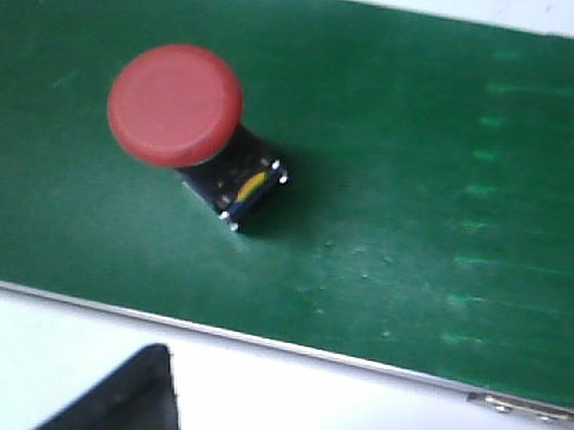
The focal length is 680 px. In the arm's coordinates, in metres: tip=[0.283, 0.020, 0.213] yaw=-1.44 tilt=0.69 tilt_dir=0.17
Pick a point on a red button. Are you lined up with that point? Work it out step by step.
Red button: at (177, 97)
Going straight down, the gripper lands at: (411, 420)
Error right in the image: about -0.063 m
Error up in the image: about 0.086 m
Image right, in the arm's axes = (cos(yaw), sin(yaw)) = (cos(-1.44), sin(-1.44)) = (0.130, -0.991)
Image up, in the arm's axes = (-sin(yaw), cos(yaw)) = (0.991, 0.130)
Move = error right * image right + error up * image up = -0.063 * (0.130, -0.991) + 0.086 * (0.991, 0.130) = (0.077, 0.074) m
Target = tip + move = (0.283, 0.020) + (0.077, 0.074) = (0.360, 0.094) m
Distance to move = sqrt(0.077^2 + 0.074^2) = 0.107 m
Lined up (within 0.02 m)? 0.107 >= 0.02, so no
